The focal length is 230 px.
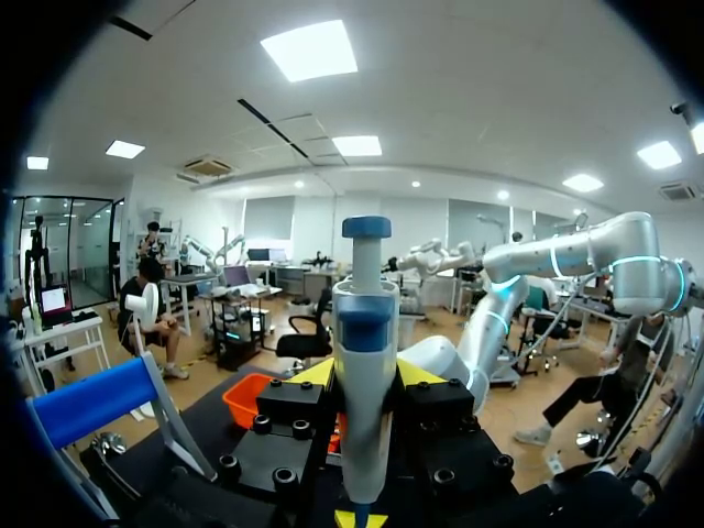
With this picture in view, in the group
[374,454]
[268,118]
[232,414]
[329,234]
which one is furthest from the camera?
[329,234]

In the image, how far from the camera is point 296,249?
524.9 cm

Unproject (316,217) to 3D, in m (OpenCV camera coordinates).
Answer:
(-1.075, -1.328, 5.153)

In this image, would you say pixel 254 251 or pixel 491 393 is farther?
pixel 254 251

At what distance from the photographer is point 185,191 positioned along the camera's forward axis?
3.771m

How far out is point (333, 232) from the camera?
5123mm

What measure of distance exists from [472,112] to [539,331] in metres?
2.460

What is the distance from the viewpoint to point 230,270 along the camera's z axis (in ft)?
6.844

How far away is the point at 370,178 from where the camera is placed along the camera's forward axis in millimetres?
4014

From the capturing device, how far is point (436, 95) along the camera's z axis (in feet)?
5.061

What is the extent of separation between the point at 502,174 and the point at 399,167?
173.7 cm

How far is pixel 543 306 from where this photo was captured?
1.948 metres

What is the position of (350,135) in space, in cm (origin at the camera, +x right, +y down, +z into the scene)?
(-16.2, -173.6, 253.3)

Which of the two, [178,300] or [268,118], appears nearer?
[268,118]

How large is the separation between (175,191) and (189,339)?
10.865ft

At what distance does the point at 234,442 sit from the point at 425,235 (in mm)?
5044

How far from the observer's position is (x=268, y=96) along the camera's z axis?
1.566m

